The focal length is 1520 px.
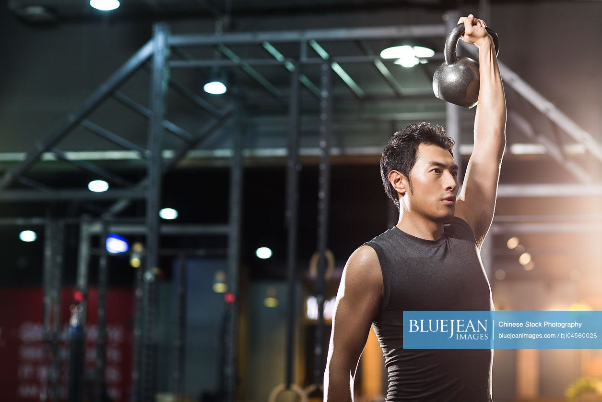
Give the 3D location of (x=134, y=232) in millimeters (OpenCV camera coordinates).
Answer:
(-1911, 357, 17344)

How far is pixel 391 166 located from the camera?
12.7 feet

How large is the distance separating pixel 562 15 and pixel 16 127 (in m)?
6.49

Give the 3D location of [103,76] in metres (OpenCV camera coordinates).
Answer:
(-2.17, -1.37, 16.66)

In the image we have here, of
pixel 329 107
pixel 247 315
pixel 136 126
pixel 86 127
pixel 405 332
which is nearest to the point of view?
pixel 405 332

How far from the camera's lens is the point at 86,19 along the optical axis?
16797 millimetres

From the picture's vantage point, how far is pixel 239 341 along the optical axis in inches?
837

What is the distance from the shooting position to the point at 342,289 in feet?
12.0

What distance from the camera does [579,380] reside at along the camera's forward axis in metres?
17.2

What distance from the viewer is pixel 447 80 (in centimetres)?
407

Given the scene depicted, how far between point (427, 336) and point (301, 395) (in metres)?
6.24

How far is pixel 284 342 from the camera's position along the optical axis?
21.3m

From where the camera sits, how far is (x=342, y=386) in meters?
3.56

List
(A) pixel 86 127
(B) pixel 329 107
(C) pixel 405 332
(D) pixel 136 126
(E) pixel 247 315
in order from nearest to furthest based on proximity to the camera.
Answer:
(C) pixel 405 332
(B) pixel 329 107
(A) pixel 86 127
(D) pixel 136 126
(E) pixel 247 315

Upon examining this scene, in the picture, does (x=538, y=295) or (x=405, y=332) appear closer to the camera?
(x=405, y=332)

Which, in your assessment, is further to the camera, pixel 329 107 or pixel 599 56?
pixel 599 56

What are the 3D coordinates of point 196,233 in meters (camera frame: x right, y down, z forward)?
(-1.10, 0.34, 15.89)

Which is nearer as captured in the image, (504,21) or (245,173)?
(504,21)

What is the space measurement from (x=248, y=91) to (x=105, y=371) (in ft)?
18.5

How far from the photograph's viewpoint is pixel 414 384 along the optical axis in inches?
145

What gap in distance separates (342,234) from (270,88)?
4434mm

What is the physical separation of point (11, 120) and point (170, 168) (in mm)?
2256

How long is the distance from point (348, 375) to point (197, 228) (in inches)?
481
